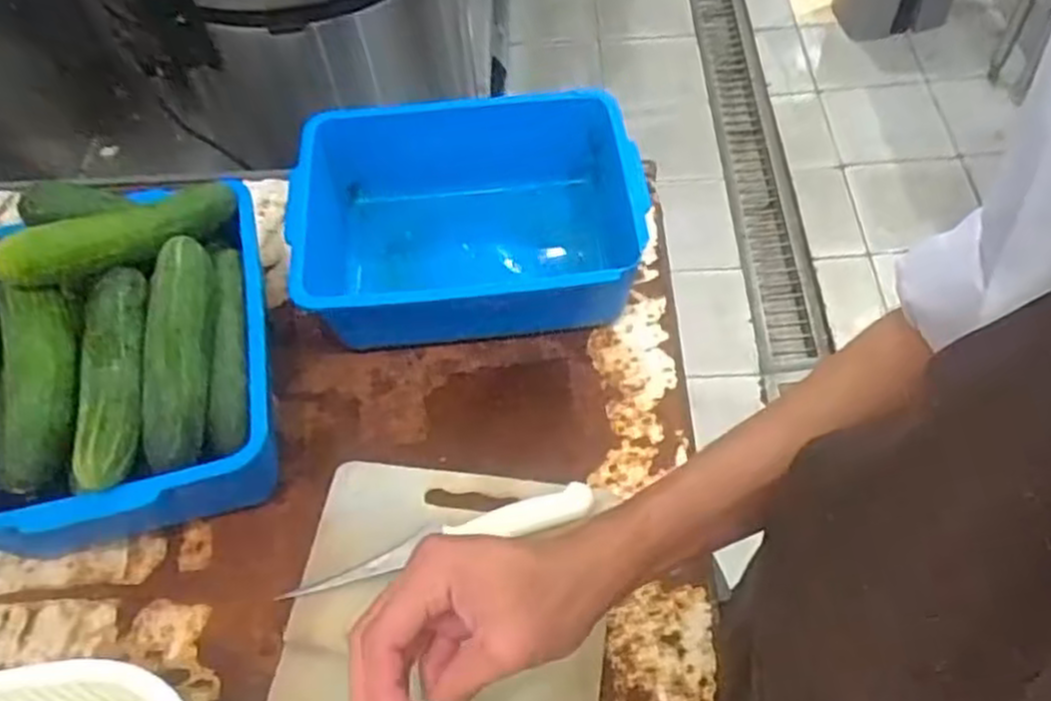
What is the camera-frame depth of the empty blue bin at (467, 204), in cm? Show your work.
Edge pixels: (284, 236), (651, 204)
Actual span parallel to the image plane ≈ 34.2 cm
Apparent span = √((651 − 284)² + (236 − 204)²) = 368 px
Focal length ≈ 770 px
Distance from the camera = focal length × actual span ÷ apparent span = 770 × 34.2 ÷ 368 = 71.6 cm
